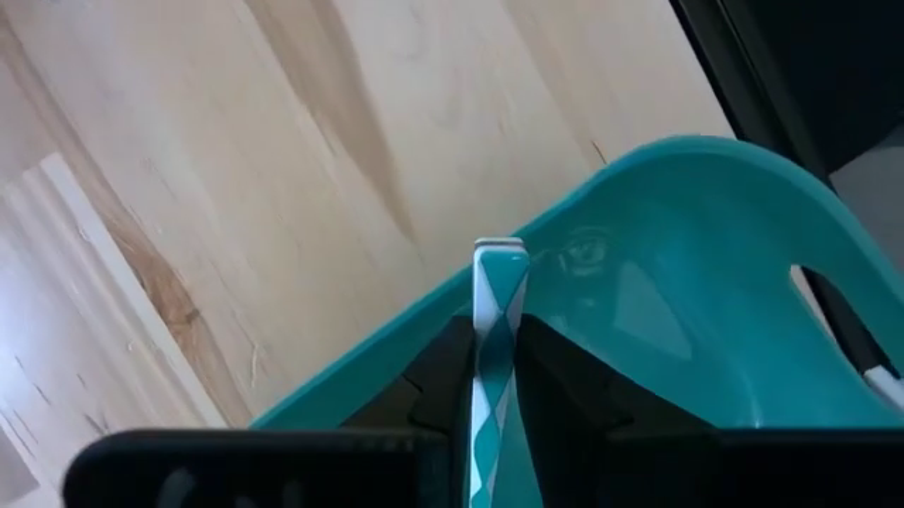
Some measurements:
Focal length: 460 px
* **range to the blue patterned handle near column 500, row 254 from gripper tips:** 2.8 cm
